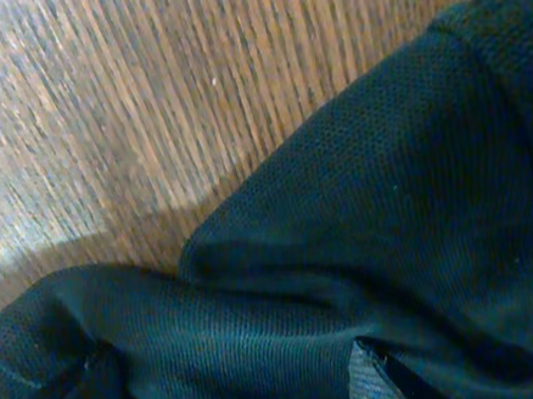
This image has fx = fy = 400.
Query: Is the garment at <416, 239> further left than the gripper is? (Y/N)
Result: N
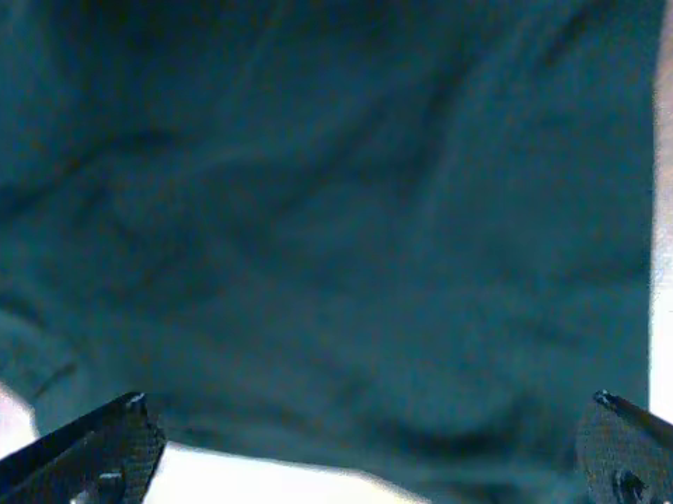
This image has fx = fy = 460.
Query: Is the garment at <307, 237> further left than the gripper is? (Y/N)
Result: Y
